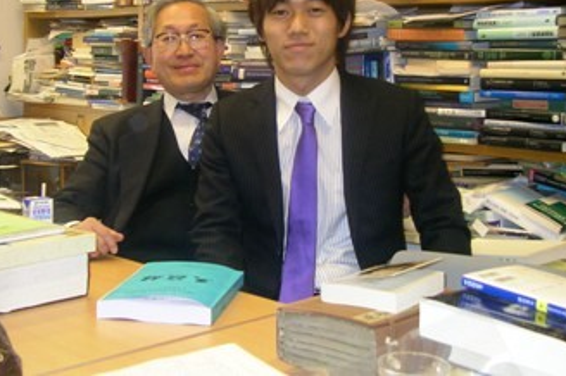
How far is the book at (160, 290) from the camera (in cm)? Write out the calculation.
Endpoints: (107, 292), (232, 300)
True size ≈ 21.3 cm
Size in pixels = √((232 − 107)² + (300 − 292)²) = 125 px
Focal length ≈ 900 px
Depth = focal length × true size / size in pixels = 900 × 21.3 / 125 = 153.4 cm
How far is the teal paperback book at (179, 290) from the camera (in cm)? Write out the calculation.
Endpoints: (107, 292), (232, 300)
True size ≈ 21.3 cm
Size in pixels = √((232 − 107)² + (300 − 292)²) = 125 px
Depth = focal length × true size / size in pixels = 900 × 21.3 / 125 = 153.4 cm
